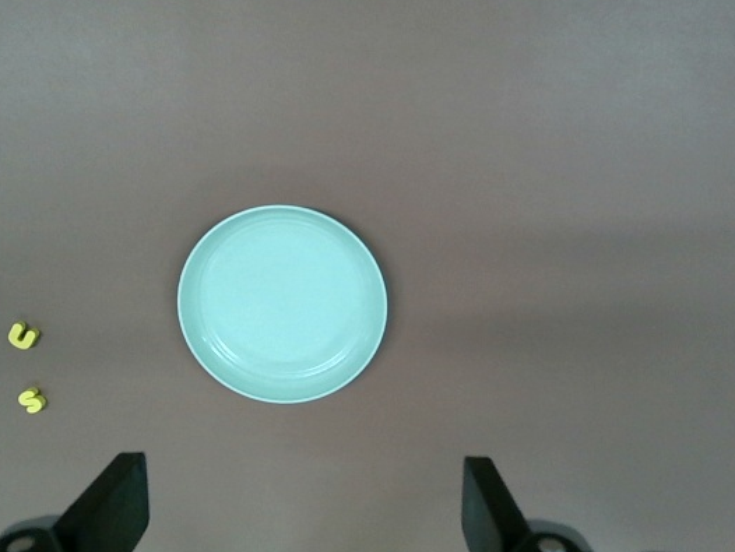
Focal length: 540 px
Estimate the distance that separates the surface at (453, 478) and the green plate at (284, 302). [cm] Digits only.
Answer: 27.0
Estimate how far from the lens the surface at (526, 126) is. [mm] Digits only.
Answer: 497
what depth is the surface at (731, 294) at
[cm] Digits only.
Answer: 55.0
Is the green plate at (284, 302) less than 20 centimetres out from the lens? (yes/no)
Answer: No.
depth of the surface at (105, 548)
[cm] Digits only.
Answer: 12.1
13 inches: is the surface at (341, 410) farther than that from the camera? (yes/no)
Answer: Yes.
